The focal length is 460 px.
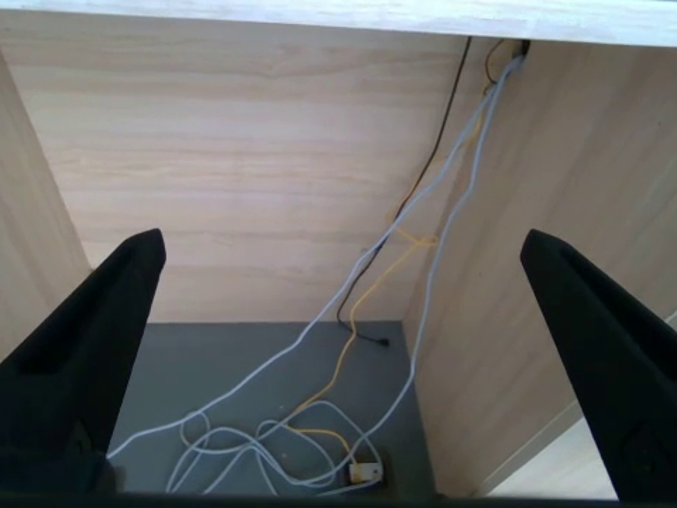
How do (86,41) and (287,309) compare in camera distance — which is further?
(287,309)

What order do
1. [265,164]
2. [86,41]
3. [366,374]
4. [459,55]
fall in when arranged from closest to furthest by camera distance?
1. [86,41]
2. [459,55]
3. [265,164]
4. [366,374]

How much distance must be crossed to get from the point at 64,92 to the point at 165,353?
0.603 m

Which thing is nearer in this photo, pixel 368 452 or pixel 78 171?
pixel 78 171

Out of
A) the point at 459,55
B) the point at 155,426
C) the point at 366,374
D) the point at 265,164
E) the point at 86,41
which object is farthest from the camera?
the point at 366,374

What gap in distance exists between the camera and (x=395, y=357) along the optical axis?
111.4 cm

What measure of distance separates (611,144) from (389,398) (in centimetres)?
71.8

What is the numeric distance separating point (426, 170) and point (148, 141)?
47.5cm

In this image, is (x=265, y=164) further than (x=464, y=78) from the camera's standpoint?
Yes

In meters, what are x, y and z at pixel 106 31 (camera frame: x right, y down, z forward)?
(-0.316, -0.302, 0.623)

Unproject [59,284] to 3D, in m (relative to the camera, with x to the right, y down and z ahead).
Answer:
(-0.486, 0.054, 0.786)

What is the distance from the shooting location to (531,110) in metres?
0.653

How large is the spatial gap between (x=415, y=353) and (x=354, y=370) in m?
0.144

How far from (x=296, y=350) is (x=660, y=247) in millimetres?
787

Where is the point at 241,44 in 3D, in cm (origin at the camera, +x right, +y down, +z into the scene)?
(-13.9, -29.7, 66.3)

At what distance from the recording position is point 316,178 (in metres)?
0.843

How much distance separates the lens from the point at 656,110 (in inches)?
18.24

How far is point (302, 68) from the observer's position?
0.700 metres

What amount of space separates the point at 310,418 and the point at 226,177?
0.543 m

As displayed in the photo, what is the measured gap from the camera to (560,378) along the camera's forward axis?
0.596m

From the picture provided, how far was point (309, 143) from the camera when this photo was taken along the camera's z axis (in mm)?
791

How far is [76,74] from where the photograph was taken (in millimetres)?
656

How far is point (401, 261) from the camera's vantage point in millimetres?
1022
